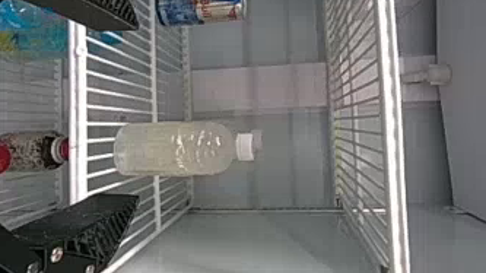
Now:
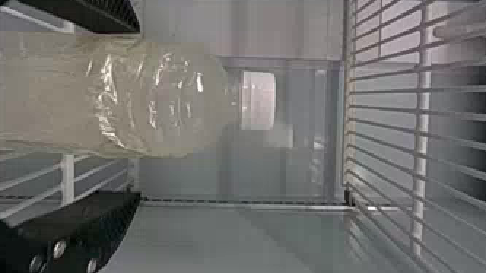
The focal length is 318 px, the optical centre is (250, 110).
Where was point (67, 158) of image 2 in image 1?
[156, 179]
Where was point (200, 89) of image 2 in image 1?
[218, 144]
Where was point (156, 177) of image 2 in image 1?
[205, 194]
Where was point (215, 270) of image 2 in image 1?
[238, 242]
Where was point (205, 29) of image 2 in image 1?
[231, 92]
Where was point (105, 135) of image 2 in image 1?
[179, 166]
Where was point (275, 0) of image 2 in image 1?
[277, 69]
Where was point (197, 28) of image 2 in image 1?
[227, 92]
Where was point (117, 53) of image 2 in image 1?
[182, 131]
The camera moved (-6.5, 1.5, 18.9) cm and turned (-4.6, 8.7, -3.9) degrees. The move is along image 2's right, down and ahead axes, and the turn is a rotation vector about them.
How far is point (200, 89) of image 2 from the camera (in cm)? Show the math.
Match in image 1: (218, 144)
Lens distortion: small
Without the rotation = (218, 144) rotated by (4.6, -8.7, 3.9) degrees = (167, 115)
Parallax in x = 167 − 200 = -33 px
Pixels from centre = 167 − 250 = -83 px
Depth = (focal length × move right − pixels from centre × move ahead) / parallax = (318 × (-6.5) − (-83) × 18.9) / (-33) = (-2067 − (-1568.7)) / (-33) = -498.3 / (-33) = 15.1 cm
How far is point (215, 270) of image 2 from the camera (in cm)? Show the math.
Match in image 1: (238, 242)
Lens distortion: small
Without the rotation = (238, 242) rotated by (4.6, -8.7, 3.9) degrees = (182, 212)
Parallax in y = 212 − 270 = -58 px
Pixels from centre = 212 − 110 = 102 px
Depth = (focal length × move down − pixels from centre × move ahead) / parallax = (318 × 1.5 − 102 × 18.9) / (-58) = (477 − 1927.8) / (-58) = -1450.8 / (-58) = 25.0 cm
